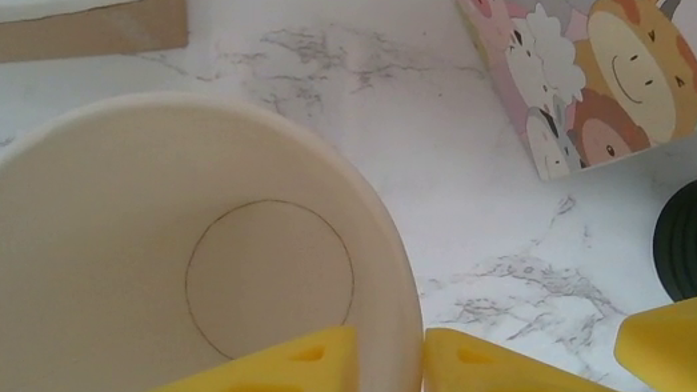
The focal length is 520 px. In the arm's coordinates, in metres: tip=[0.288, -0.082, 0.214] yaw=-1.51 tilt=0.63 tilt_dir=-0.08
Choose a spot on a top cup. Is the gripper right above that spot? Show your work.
Top cup: pixel (163, 273)
Going straight down, the gripper lands at: (392, 353)
Gap right in the picture ≈ -0.060 m
Gap up in the picture ≈ 0.012 m
Picture right, in the arm's axes = (cos(yaw), sin(yaw)) = (cos(-1.51), sin(-1.51)) = (0.061, -0.998)
Picture up, in the arm's axes = (-sin(yaw), cos(yaw)) = (0.998, 0.061)
Move = gap right × picture right + gap up × picture up = -0.060 × (0.061, -0.998) + 0.012 × (0.998, 0.061) = (0.008, 0.061) m
Target = tip + move = (0.288, -0.082) + (0.008, 0.061) = (0.296, -0.021) m
Distance to move = √(0.008² + 0.061²) = 0.062 m
Lined up (within 0.02 m)? 0.062 ≥ 0.02, so no
